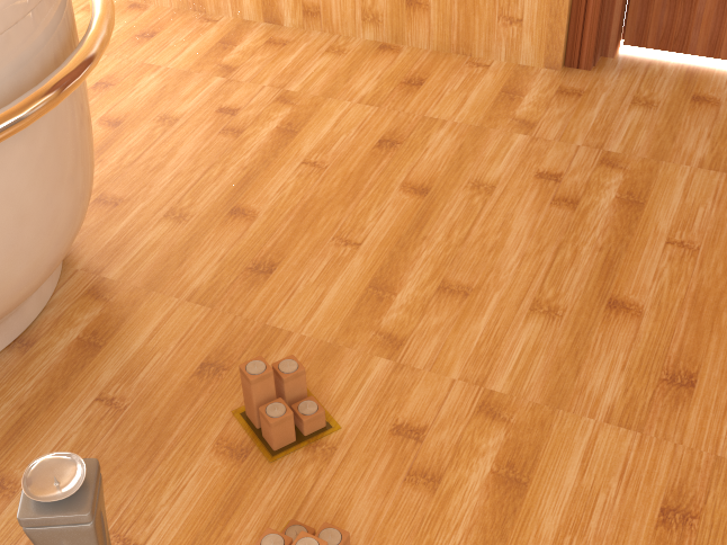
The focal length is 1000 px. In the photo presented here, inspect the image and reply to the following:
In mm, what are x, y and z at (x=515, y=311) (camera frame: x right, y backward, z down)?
(291, -1929, 75)

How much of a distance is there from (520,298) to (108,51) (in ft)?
4.99

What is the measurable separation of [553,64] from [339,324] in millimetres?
1118

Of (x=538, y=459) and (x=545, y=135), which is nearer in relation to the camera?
(x=538, y=459)

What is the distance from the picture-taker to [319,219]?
2181 millimetres

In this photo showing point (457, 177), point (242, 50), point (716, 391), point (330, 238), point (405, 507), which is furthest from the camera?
point (242, 50)

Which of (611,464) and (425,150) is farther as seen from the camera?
(425,150)

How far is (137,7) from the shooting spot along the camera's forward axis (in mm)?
3064

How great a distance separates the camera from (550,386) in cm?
177

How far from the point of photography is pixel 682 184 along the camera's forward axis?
2.24 metres

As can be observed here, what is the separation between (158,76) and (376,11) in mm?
621

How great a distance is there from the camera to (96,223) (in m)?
2.19

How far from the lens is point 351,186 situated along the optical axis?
2275 millimetres

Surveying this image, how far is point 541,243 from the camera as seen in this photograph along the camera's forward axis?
2.09 m

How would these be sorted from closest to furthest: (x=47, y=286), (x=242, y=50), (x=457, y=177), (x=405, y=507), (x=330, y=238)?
(x=405, y=507) < (x=47, y=286) < (x=330, y=238) < (x=457, y=177) < (x=242, y=50)

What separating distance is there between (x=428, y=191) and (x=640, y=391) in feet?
2.33

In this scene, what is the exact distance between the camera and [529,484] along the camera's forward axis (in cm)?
160

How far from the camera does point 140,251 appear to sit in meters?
2.11

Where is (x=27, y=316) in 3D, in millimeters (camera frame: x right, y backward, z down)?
(-657, -1916, 86)

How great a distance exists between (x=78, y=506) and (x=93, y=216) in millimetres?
1290

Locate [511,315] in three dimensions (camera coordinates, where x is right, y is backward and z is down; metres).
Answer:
(0.28, -1.92, 0.08)

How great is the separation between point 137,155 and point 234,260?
50 cm

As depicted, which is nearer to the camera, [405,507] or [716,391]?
[405,507]
